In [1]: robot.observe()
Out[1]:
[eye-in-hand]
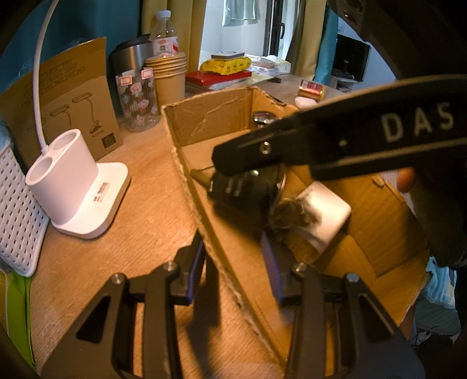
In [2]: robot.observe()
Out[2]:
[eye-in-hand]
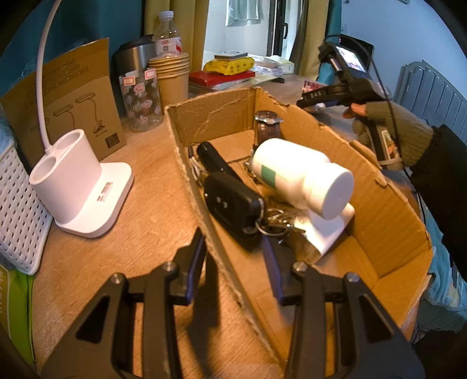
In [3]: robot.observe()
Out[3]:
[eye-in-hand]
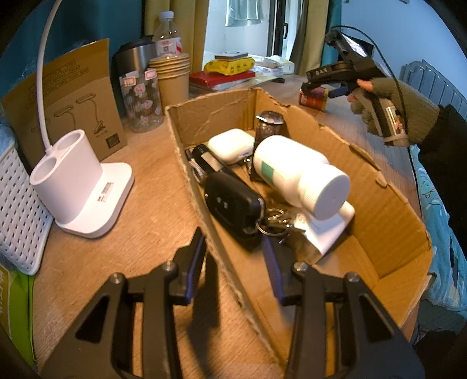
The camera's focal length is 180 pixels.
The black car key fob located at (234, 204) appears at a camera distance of 4.8 inches.
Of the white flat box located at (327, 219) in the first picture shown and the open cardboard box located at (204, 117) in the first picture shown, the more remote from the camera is the open cardboard box.
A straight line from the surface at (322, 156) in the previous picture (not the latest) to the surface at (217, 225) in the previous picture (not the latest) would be 4.0 inches long.
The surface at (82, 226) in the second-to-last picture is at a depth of 5.0 inches.
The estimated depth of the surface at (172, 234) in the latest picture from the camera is 5.8 inches.
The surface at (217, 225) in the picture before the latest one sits 6.0 inches from the camera.
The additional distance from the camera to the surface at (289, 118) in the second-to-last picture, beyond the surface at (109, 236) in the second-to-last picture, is 1.5 inches.
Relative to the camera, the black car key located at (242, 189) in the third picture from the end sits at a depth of 4.7 inches.
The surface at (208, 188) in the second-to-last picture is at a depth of 5.8 inches.
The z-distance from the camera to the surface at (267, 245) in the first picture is 4.1 inches.
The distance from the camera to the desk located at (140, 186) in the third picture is 7.3 inches.
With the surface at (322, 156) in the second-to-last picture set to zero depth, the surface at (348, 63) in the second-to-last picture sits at 2.3 inches.
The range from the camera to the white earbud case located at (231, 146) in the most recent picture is 7.6 inches.
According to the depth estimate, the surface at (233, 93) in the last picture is 8.1 inches from the camera.
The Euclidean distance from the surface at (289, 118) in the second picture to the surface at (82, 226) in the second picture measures 9.7 inches.
